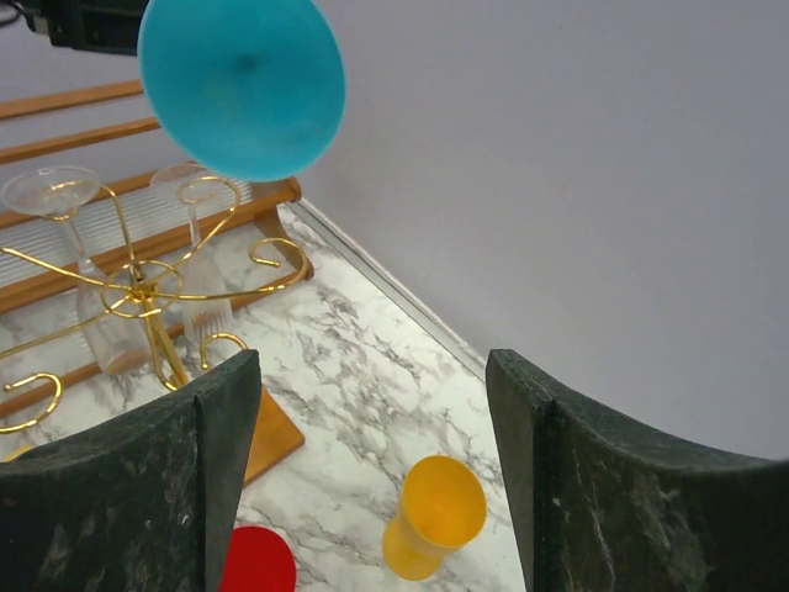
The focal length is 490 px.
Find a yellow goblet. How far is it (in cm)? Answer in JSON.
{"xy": [441, 512], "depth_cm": 50.3}
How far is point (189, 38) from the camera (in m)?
0.189
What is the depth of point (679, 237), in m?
0.481
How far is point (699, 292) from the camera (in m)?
0.491
